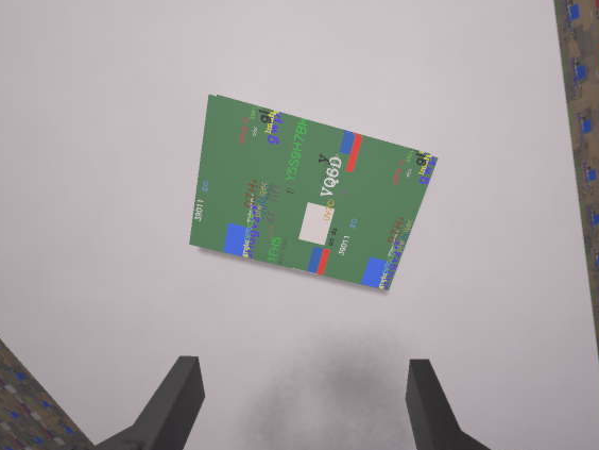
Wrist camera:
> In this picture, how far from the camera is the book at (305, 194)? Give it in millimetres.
295
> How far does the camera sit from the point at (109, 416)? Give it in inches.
16.6
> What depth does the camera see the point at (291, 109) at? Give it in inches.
11.7
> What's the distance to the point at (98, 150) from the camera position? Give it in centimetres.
31.9
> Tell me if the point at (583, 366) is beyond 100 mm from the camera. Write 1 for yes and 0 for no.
1
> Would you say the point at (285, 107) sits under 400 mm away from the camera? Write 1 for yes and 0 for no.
1
